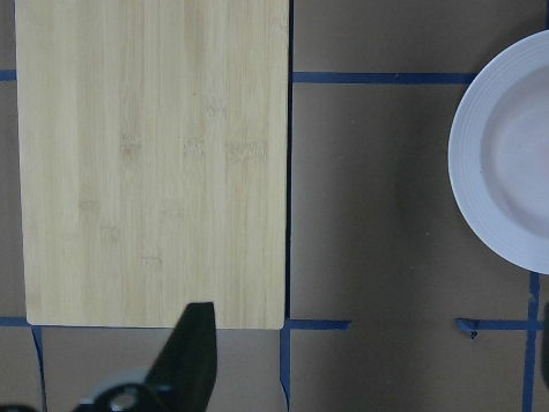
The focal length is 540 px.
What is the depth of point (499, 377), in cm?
52.8
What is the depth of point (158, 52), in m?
0.480
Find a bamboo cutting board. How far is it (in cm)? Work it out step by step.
Position in the image: (154, 72)
Edge pixels: (20, 144), (286, 147)
Span in the image = sqrt((286 - 20)**2 + (147 - 144)**2) = 266 px
Physical span ~ 24.3 cm
Depth = focal length * physical span / span in the image = 540 * 24.3 / 266 = 49.3 cm
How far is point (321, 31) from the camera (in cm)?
48.9
